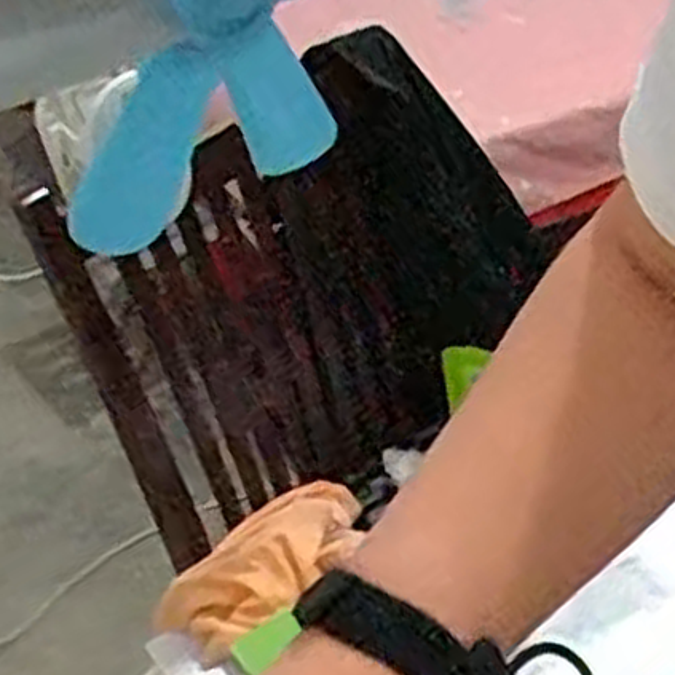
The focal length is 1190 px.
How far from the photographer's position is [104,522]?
2166 millimetres

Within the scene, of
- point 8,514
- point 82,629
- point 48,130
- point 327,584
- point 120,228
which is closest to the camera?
point 327,584

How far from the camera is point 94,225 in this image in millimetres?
845

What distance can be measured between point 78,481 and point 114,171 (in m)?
1.443

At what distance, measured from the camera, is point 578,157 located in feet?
5.976

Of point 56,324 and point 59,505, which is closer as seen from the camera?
point 59,505

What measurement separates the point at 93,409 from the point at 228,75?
148.3cm

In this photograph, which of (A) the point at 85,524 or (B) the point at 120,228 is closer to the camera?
(B) the point at 120,228

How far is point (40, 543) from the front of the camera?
6.902 feet

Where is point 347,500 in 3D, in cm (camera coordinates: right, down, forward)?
(1.0, 16.9, 123.9)

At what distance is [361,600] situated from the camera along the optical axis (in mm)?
385

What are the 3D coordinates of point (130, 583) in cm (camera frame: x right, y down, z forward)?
(-31.2, 36.9, 180.7)

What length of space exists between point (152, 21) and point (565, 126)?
3.619ft

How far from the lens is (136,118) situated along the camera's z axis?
80.0 centimetres

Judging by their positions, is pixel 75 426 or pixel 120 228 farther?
pixel 75 426

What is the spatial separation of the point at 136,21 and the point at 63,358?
157.5 centimetres

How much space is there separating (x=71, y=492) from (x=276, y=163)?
1.355 meters

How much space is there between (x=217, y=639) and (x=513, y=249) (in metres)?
0.542

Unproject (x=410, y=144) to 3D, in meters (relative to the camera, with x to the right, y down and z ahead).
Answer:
(0.075, -0.198, 1.209)

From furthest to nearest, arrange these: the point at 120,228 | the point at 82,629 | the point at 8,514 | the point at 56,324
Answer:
the point at 56,324
the point at 8,514
the point at 82,629
the point at 120,228

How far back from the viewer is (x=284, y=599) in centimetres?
114.0

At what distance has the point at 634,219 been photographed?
0.418 metres

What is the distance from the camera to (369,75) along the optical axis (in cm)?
112.9
